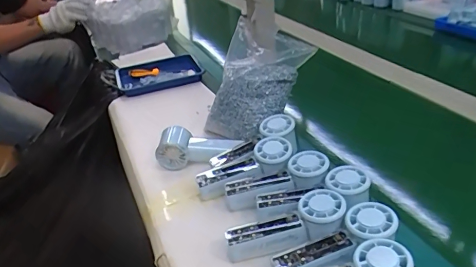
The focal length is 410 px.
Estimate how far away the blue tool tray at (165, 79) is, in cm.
103.0
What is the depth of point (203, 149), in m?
0.675
